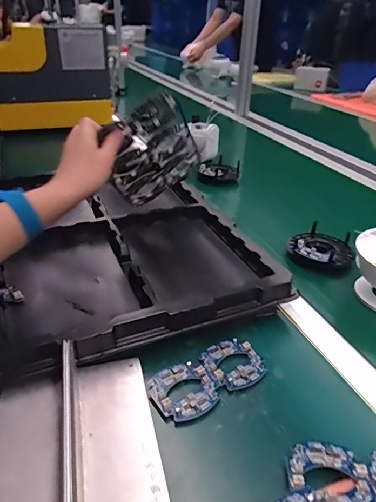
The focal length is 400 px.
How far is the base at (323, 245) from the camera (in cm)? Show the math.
Endpoints: (286, 249), (352, 250)
Actual size ~ 10.7 cm
Apparent size = sqrt((352 - 286)**2 + (250 - 249)**2) = 66 px
Distance from the camera = focal length * actual size / apparent size = 400 * 10.7 / 66 = 64.8 cm
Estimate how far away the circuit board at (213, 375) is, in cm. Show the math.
Endpoints: (155, 406), (259, 355)
Actual size ~ 12.3 cm
Apparent size = sqrt((259 - 155)**2 + (406 - 355)**2) = 116 px
Distance from the camera = focal length * actual size / apparent size = 400 * 12.3 / 116 = 42.4 cm
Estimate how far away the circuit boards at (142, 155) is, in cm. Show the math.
Endpoints: (110, 181), (189, 131)
Actual size ~ 13.4 cm
Apparent size = sqrt((189 - 110)**2 + (181 - 131)**2) = 93 px
Distance from the camera = focal length * actual size / apparent size = 400 * 13.4 / 93 = 57.6 cm
